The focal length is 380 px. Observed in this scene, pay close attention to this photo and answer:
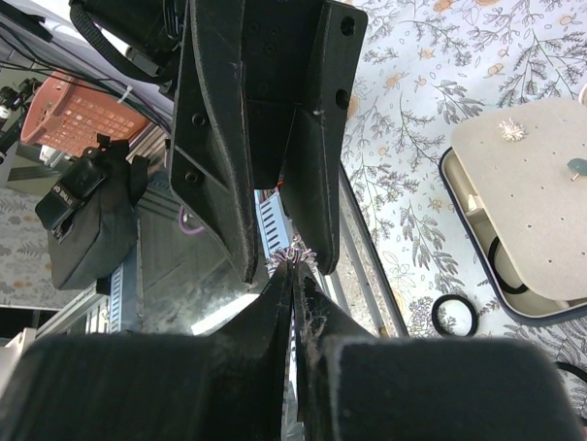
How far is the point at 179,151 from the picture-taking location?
180 millimetres

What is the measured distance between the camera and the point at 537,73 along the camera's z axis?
344 millimetres

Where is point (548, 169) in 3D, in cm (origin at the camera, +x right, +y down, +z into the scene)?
(17.9, -3.6, 26.2)

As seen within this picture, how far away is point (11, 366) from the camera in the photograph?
0.75 metres

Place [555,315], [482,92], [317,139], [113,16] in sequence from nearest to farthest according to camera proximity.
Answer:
[317,139], [113,16], [555,315], [482,92]

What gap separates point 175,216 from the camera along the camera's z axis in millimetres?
666

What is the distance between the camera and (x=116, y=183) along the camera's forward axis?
28.44 inches

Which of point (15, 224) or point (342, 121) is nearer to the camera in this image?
point (342, 121)

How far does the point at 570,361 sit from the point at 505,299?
62mm

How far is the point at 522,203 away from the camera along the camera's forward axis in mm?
252

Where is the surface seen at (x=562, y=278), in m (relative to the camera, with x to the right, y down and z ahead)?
(0.159, 0.034, 0.221)

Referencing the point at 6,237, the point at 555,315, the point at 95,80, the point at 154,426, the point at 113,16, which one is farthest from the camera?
the point at 6,237

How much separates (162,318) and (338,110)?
51.4cm

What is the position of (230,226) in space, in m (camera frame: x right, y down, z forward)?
(-0.026, 0.003, 0.156)

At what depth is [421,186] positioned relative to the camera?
38.0 centimetres

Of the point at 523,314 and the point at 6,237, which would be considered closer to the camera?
the point at 523,314

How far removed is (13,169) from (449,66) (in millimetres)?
2531

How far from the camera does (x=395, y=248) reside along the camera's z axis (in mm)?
375

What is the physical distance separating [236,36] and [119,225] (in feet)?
1.98

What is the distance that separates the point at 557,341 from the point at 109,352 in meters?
0.32

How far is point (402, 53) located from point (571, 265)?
0.33 meters

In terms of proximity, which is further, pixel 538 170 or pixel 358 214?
pixel 358 214

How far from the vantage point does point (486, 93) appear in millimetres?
369
